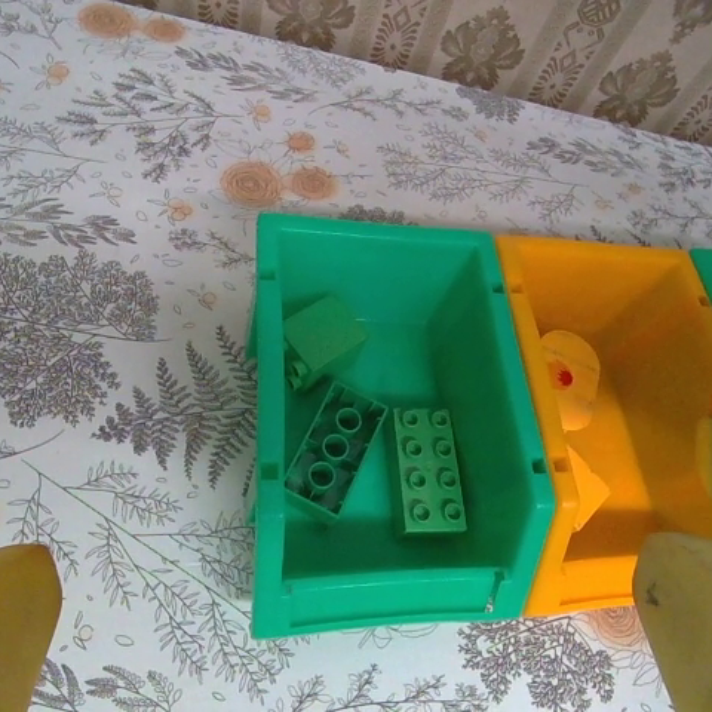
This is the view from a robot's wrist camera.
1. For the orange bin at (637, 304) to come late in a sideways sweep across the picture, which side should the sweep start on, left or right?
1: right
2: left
2
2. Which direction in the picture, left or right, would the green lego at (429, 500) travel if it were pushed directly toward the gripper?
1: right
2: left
2
